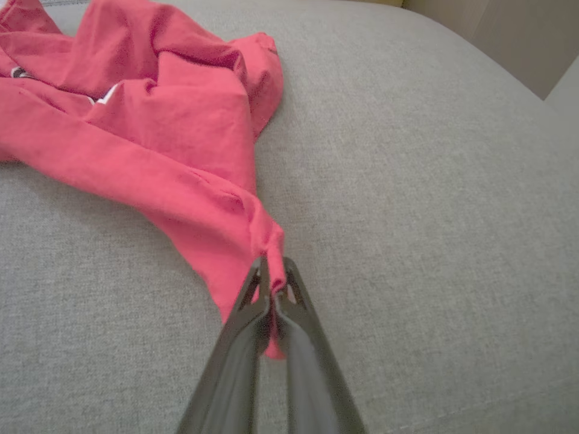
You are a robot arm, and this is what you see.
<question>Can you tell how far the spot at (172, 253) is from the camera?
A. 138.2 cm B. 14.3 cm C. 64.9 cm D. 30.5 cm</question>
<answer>B.</answer>
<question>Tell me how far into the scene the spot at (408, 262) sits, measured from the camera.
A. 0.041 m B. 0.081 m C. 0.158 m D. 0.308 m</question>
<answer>C.</answer>
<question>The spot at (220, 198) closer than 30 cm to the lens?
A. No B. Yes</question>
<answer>B.</answer>
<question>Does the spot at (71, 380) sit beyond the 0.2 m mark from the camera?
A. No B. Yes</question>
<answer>A.</answer>
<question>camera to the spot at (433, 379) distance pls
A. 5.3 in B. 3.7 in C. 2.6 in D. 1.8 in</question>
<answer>A.</answer>
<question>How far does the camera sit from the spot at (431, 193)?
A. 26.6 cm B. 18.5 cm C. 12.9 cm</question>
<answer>B.</answer>
